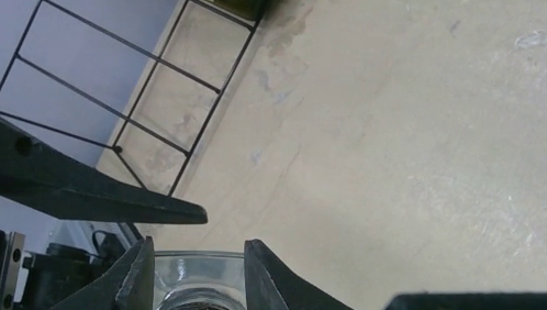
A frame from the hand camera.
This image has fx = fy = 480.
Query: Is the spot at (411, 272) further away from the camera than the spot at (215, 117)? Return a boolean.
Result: False
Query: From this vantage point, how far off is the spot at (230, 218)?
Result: Approx. 53.4 centimetres.
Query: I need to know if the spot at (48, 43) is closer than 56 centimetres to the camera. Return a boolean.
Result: False
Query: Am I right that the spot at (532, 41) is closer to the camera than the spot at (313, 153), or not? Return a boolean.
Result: True
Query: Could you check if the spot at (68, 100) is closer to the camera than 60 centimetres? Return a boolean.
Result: False
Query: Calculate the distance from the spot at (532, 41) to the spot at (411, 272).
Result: Approx. 19.2 centimetres.
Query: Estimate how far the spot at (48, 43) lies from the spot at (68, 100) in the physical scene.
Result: Approx. 10.2 centimetres.
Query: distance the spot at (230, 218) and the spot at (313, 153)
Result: Approx. 12.6 centimetres.
